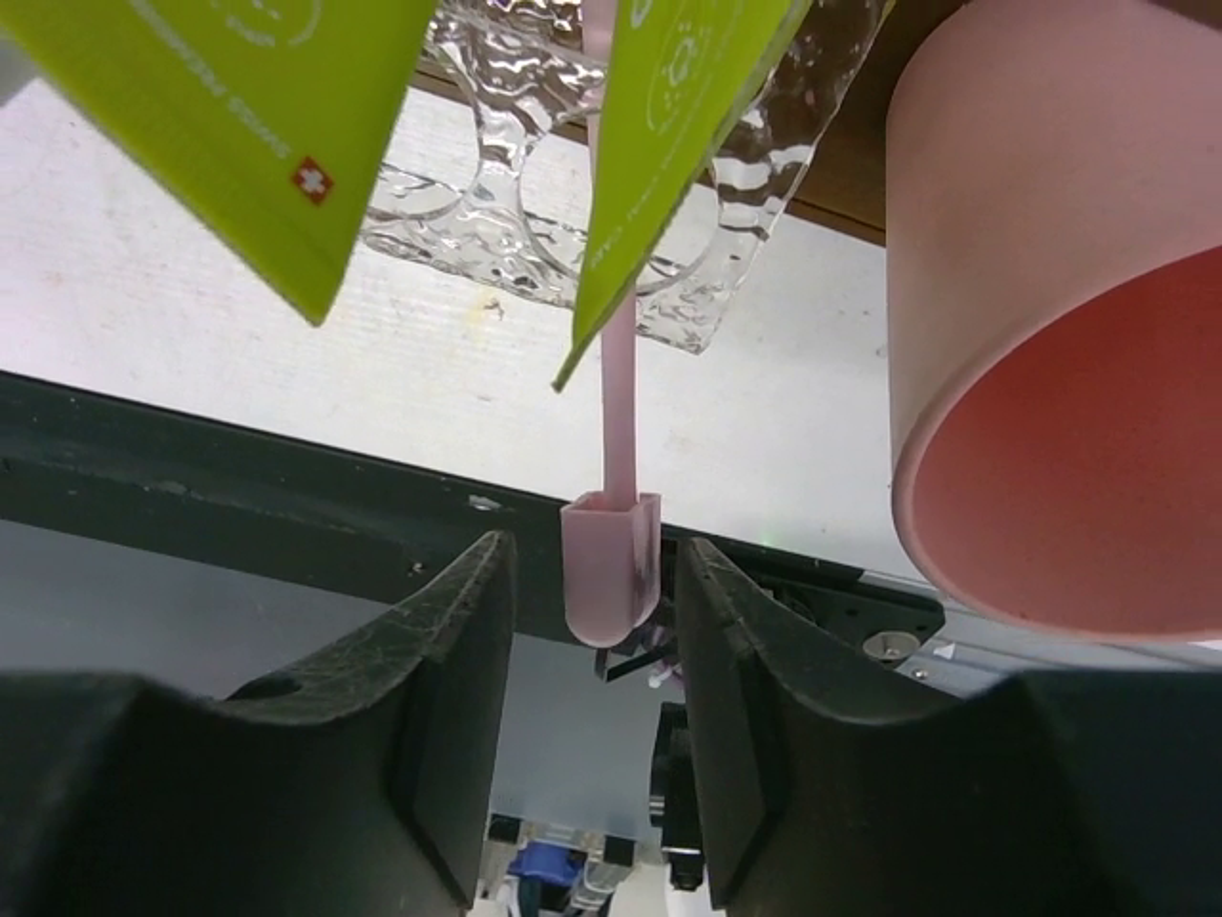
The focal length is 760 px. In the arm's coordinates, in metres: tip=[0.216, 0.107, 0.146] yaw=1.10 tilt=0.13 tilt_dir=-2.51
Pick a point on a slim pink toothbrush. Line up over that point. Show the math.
Slim pink toothbrush: at (621, 392)
Going straight down, the gripper lands at: (650, 197)
Gap right in the image ≈ 0.004 m
Gap up in the image ≈ 0.030 m (measured in the arm's xy plane; from this camera angle, the point appears below the landing spot)
Image right, in the arm's axes = (cos(yaw), sin(yaw)) = (cos(1.10), sin(1.10)) = (0.454, 0.891)
Image up, in the arm's axes = (-sin(yaw), cos(yaw)) = (-0.891, 0.454)
Move = gap right × image right + gap up × image up = 0.004 × (0.454, 0.891) + 0.030 × (-0.891, 0.454) = (-0.025, 0.017) m
Target = tip + move = (0.216, 0.107) + (-0.025, 0.017) = (0.191, 0.124) m
Distance to move = √((-0.025)² + 0.017²) = 0.030 m
Lined up already (within 0.02 m)? 0.030 ≥ 0.02, so no
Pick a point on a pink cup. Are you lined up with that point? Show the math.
Pink cup: at (1051, 346)
Going straight down, the gripper lands at: (650, 197)
Gap right in the image ≈ 0.099 m
Gap up in the image ≈ 0.015 m (measured in the arm's xy plane; from this camera angle, the point appears below the landing spot)
Image right, in the arm's axes = (cos(yaw), sin(yaw)) = (cos(1.10), sin(1.10)) = (0.454, 0.891)
Image up, in the arm's axes = (-sin(yaw), cos(yaw)) = (-0.891, 0.454)
Move = gap right × image right + gap up × image up = 0.099 × (0.454, 0.891) + 0.015 × (-0.891, 0.454) = (0.032, 0.095) m
Target = tip + move = (0.216, 0.107) + (0.032, 0.095) = (0.248, 0.202) m
Distance to move = √(0.032² + 0.095²) = 0.100 m
Lined up (within 0.02 m)? 0.100 ≥ 0.02, so no
